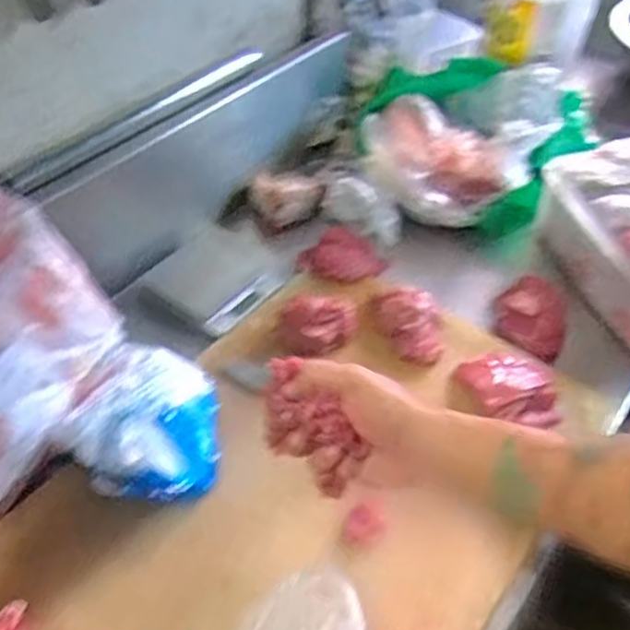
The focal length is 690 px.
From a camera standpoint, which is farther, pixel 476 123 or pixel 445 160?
pixel 476 123

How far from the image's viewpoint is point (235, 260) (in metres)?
0.851

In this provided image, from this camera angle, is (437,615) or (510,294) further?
(510,294)

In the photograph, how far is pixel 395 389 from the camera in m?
0.493

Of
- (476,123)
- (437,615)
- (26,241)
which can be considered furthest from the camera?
(476,123)

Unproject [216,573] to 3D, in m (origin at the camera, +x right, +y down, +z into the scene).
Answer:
(-0.077, 0.202, 0.542)

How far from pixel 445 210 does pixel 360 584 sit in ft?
1.474

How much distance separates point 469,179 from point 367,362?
29.6 cm

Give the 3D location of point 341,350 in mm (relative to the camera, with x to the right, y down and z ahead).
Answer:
(27, 35, 696)

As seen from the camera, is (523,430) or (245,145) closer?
(523,430)

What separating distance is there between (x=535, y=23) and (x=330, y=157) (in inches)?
18.60

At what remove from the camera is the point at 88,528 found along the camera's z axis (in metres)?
0.569

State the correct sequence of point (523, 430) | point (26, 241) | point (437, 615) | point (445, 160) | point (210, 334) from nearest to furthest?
point (523, 430) < point (437, 615) < point (26, 241) < point (210, 334) < point (445, 160)

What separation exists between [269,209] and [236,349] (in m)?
0.254

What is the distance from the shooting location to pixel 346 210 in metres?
0.826

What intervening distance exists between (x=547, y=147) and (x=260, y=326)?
1.555 feet

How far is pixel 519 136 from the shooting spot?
0.879 m

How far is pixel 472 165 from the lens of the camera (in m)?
0.854

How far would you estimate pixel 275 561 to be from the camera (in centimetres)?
54.1

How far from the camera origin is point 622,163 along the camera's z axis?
2.717ft

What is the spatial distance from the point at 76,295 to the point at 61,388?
8.5 cm

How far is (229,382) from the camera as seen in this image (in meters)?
0.678

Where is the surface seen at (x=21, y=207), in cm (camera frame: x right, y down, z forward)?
(-25.6, -9.4, 60.7)
